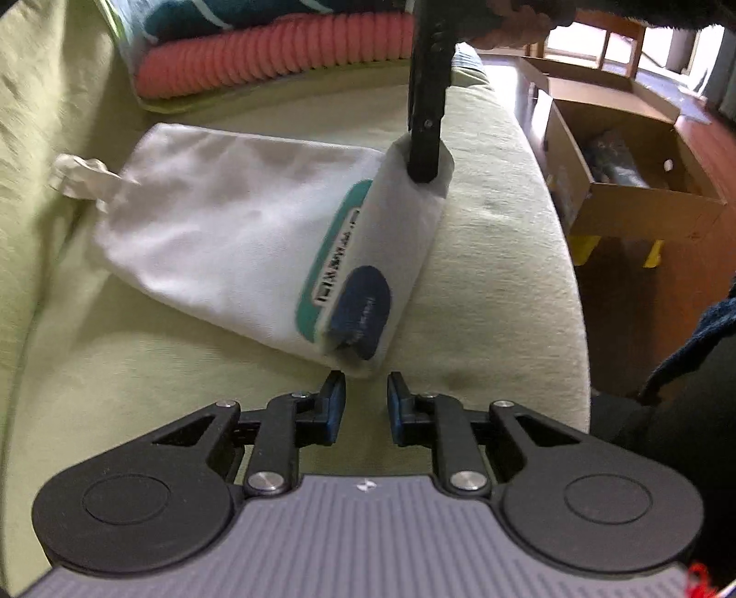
Can you tell how far the spot at pixel (283, 25) is from the camera? Answer in centimetres.
34.8 cm.
Can you tell how far the spot at pixel (458, 110) is from the camera? Answer in centimetres.
30.6 cm.
Can you tell how far the spot at pixel (451, 138) is from the camera? Answer in centimetres.
27.6 cm.
Can you tell how far the spot at pixel (524, 171) is from the camera? Answer in centimetres.
25.5 cm.
Can you tell how far the spot at pixel (125, 110) is from the camera? Answer in centimetres.
38.4 cm.
Can you tell how far the spot at pixel (121, 355) is from the camera? Answer in centimetres.
21.3 cm.
